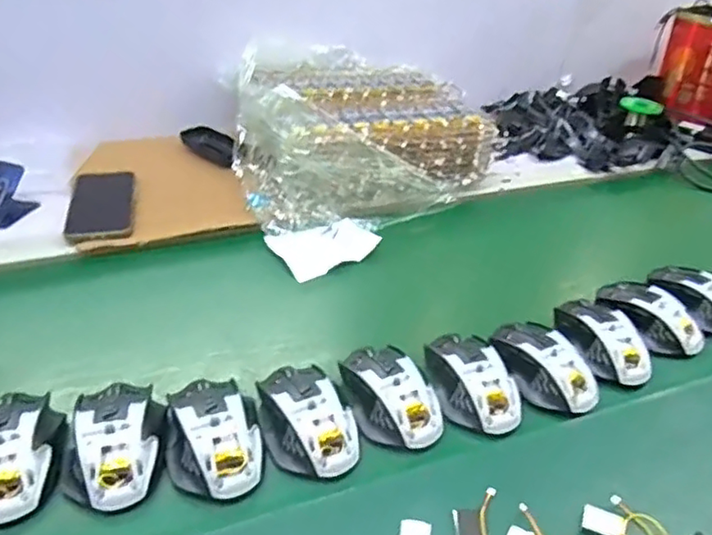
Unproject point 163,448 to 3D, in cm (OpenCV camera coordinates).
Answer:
(-15.7, 14.7, 50.7)

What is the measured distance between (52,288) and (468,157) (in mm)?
561

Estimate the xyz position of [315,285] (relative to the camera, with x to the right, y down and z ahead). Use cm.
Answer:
(-4.8, 2.2, 72.9)

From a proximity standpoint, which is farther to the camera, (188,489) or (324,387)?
(324,387)

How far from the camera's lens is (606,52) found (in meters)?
1.187

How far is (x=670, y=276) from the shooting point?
0.715 meters

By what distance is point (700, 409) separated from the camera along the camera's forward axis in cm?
57.9

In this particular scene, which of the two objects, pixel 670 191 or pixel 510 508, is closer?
pixel 510 508

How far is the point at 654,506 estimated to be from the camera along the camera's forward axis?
494 mm

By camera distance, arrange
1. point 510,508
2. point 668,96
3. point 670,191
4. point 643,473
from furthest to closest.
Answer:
1. point 668,96
2. point 670,191
3. point 643,473
4. point 510,508

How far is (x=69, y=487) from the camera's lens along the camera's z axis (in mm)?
479

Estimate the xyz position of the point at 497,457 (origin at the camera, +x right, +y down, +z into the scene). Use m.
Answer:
(0.118, 0.158, 0.513)

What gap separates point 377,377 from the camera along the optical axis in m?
0.542

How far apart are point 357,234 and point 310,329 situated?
13.5cm

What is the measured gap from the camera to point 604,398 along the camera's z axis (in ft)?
1.904

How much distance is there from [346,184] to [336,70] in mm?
292

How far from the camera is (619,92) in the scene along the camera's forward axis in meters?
1.125

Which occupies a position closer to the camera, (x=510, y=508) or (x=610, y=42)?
(x=510, y=508)

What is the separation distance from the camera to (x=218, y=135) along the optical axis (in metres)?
0.955

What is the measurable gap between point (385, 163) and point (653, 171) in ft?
1.618

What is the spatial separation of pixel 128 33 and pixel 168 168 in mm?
360

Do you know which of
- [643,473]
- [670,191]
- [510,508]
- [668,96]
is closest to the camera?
[510,508]

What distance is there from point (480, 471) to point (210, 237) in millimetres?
436
